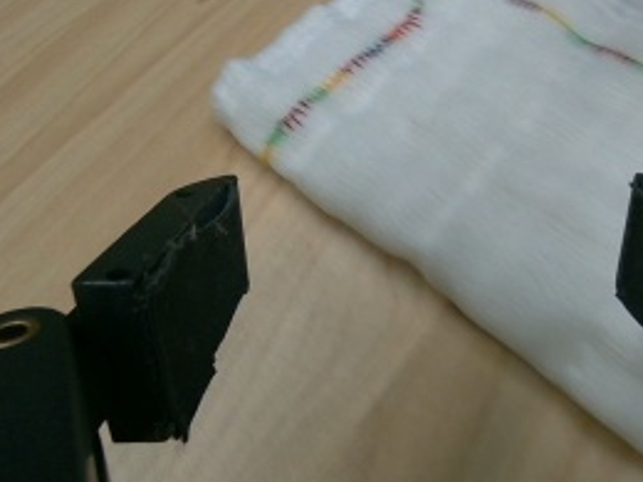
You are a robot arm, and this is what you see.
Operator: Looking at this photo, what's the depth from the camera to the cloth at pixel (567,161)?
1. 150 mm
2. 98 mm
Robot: 1
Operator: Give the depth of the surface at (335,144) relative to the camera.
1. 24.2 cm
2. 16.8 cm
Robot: 2
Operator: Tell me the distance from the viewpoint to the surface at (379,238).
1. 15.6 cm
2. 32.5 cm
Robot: 1
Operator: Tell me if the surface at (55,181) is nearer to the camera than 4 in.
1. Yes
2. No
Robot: 2
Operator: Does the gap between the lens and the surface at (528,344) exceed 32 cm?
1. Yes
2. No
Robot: 2
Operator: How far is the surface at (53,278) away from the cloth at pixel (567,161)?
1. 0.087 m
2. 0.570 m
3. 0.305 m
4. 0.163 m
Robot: 4
